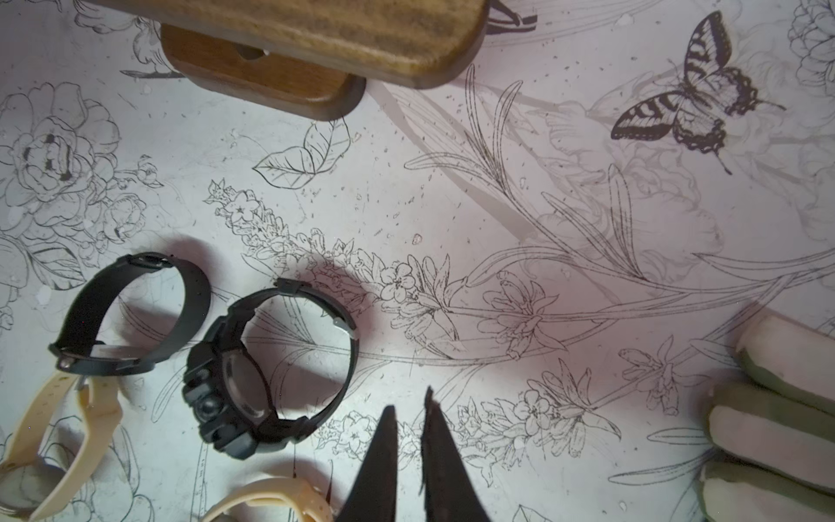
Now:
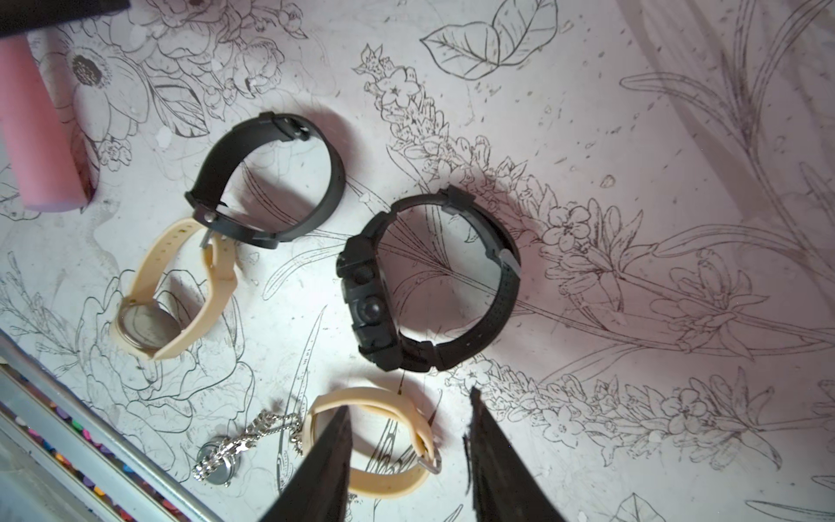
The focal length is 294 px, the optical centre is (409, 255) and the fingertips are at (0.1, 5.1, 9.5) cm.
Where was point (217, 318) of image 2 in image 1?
[105, 455]
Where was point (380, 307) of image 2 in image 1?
[216, 402]
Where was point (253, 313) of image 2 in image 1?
[145, 439]
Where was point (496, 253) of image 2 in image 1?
[335, 322]
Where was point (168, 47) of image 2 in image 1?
[44, 218]
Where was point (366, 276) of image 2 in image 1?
[203, 377]
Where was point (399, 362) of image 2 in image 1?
[250, 448]
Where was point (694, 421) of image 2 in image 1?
[543, 418]
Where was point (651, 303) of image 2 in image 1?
[477, 325]
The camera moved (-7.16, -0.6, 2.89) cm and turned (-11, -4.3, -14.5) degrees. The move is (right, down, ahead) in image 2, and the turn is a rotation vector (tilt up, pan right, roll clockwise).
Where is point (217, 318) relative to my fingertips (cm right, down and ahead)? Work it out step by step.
Same point in image 1: (105, 455)
Lens distortion: small
Without the rotation = (105, 455) rotated by (11, 4.3, 14.5) degrees = (140, 306)
Disparity in x = 140 - 217 = -77 px
Pixels from centre = 140 - 409 = -269 px
Depth = (focal length × move right - pixels from centre × move ahead) / disparity = (294 × (-7.16) - (-269) × 2.89) / (-77) = (-2105.04 - (-777.41)) / (-77) = -1327.63 / (-77) = 17.2 cm
Right of the camera ≈ -11.2 cm
Down from the camera ≈ 3.4 cm
From the fingertips = (right, down, depth) - fingertips = (-11.2, 3.4, 17.2) - (0.1, 5.1, 9.5) = (-11.3, -1.7, 7.7) cm
Between the fingers? no
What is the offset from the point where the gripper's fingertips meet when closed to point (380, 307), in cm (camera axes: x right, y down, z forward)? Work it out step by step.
Same point in image 1: (216, 402)
Lens distortion: small
Without the rotation = (216, 402) rotated by (11, 4.3, 14.5) degrees = (235, 289)
Disparity in x = 235 - 380 = -145 px
Pixels from centre = 235 - 409 = -174 px
Depth = (focal length × move right - pixels from centre × move ahead) / disparity = (294 × (-7.16) - (-174) × 2.89) / (-145) = (-2105.04 - (-502.86)) / (-145) = -1602.18 / (-145) = 11.0 cm
Right of the camera ≈ -1.1 cm
Down from the camera ≈ 1.8 cm
From the fingertips = (right, down, depth) - fingertips = (-1.1, 1.8, 11.0) - (0.1, 5.1, 9.5) = (-1.2, -3.3, 1.5) cm
Between the fingers? no
